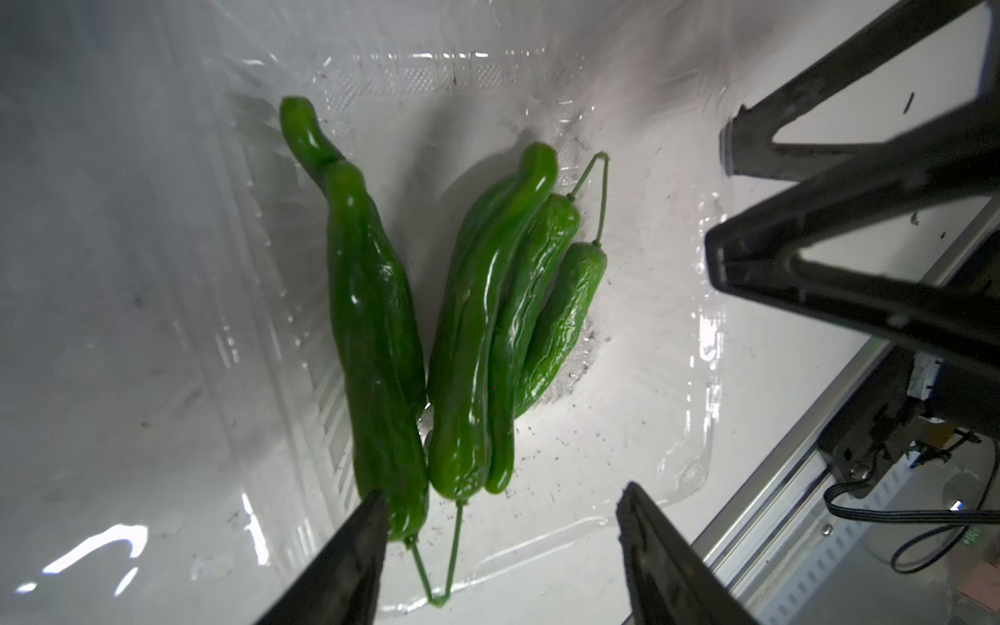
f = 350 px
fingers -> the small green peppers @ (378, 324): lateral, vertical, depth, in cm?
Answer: The end effector reaches the small green peppers @ (378, 324) with its fingertips after moving 3.5 cm to the left, 3.7 cm up and 2.8 cm forward.
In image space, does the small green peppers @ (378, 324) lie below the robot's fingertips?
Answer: No.
